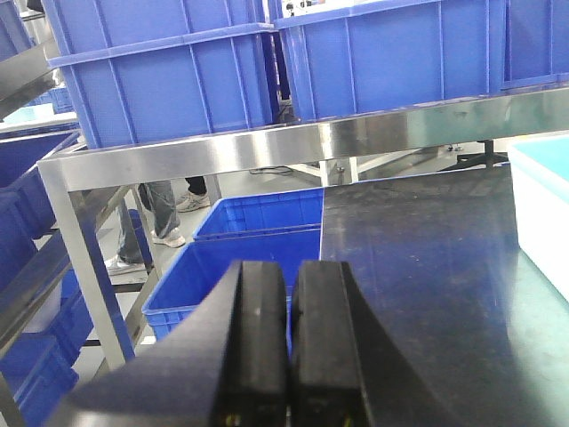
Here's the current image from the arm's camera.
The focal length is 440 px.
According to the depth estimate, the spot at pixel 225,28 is 652 millimetres from the camera.
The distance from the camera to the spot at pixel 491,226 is 486 millimetres.
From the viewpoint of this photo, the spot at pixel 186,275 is 1080 millimetres away.
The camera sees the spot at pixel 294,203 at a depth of 1459 millimetres.
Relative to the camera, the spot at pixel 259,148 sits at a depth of 667 millimetres.
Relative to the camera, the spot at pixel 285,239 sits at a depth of 1168 millimetres.
